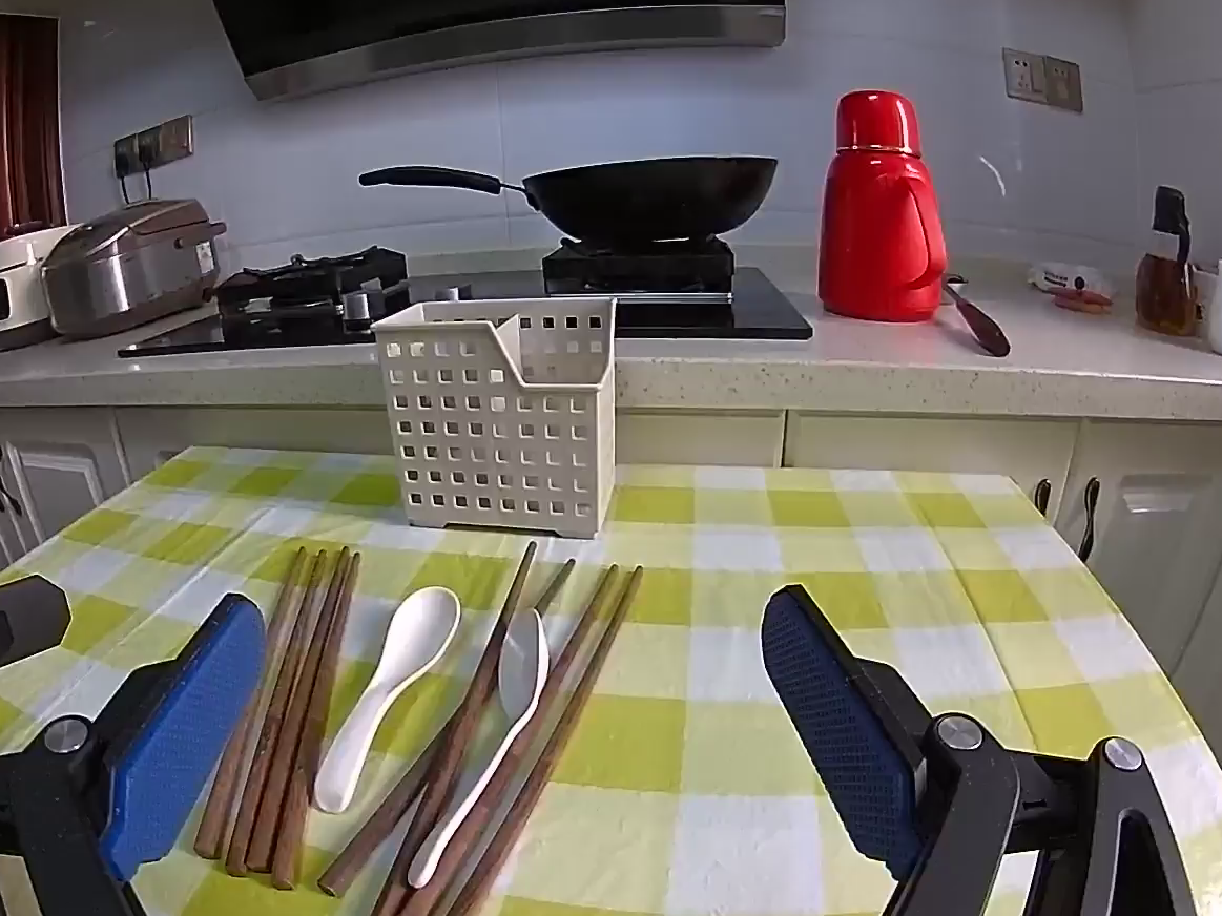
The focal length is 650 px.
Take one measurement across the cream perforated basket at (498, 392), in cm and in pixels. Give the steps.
True span: about 16.1 cm
Edges: (493, 526), (494, 302)
Apparent span = sqrt((494 - 493)^2 + (526 - 302)^2) = 224 px
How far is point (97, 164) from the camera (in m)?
1.243
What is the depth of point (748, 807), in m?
0.214
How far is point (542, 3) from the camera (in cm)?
81.8
